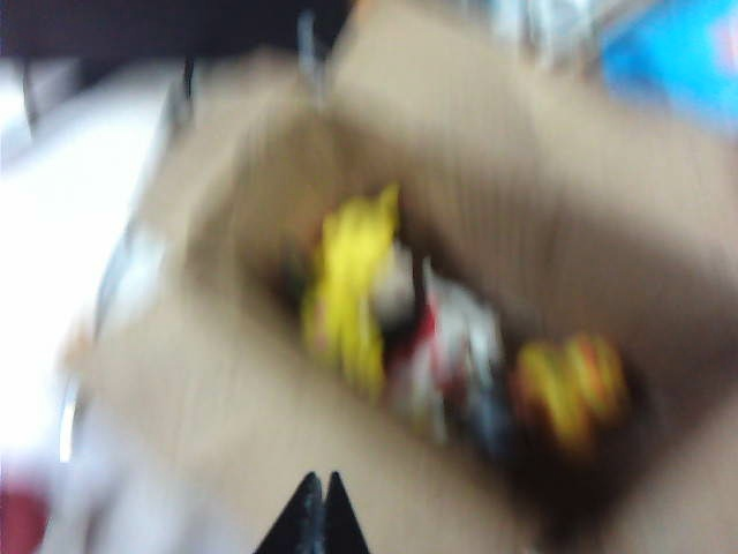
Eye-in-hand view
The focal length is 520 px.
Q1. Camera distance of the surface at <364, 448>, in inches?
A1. approx. 6.6 inches

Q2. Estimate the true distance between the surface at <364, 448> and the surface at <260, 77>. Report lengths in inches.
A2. approx. 6.7 inches

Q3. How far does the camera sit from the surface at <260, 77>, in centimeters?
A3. approx. 24.0 centimeters

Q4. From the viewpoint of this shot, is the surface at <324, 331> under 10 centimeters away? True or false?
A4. false

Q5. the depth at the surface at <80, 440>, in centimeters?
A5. approx. 31.5 centimeters

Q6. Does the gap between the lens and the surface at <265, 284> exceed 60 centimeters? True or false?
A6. false

